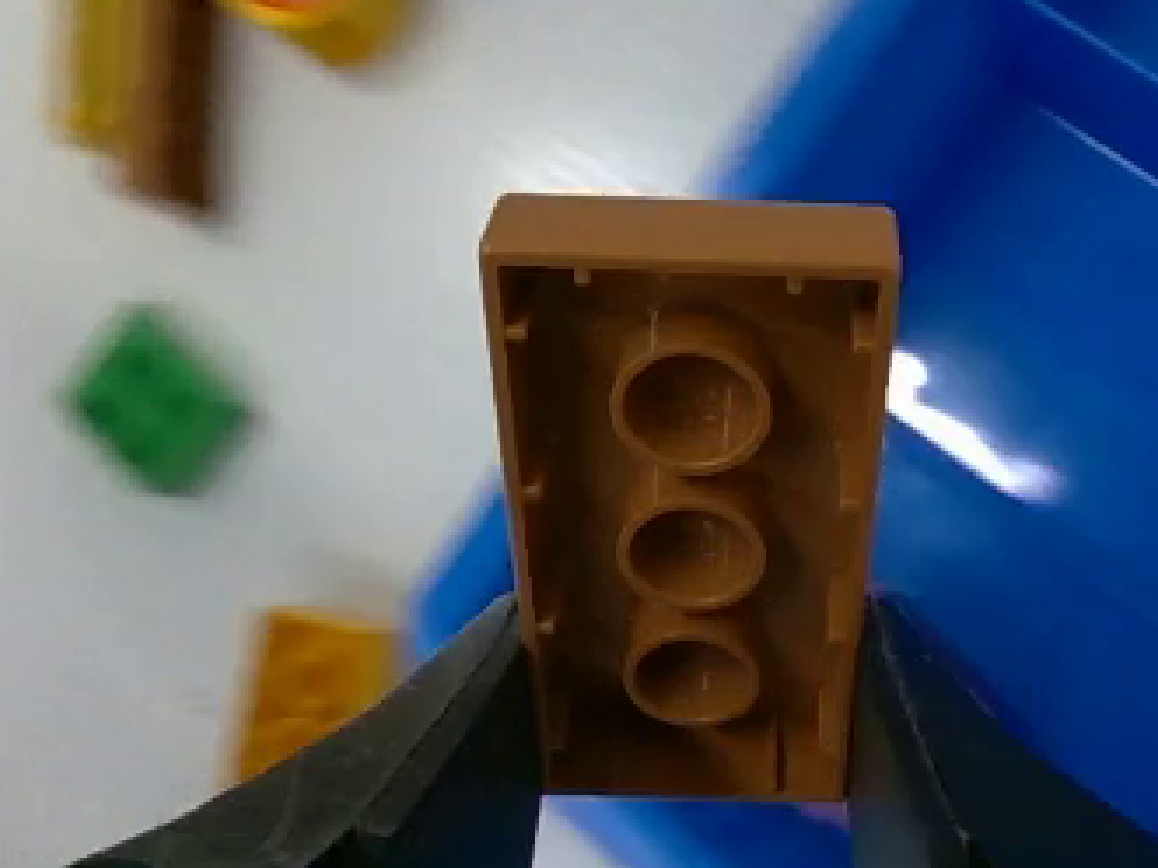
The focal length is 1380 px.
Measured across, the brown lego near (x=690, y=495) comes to 0.03 meters.
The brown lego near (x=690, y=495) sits 0.12 meters from the camera.
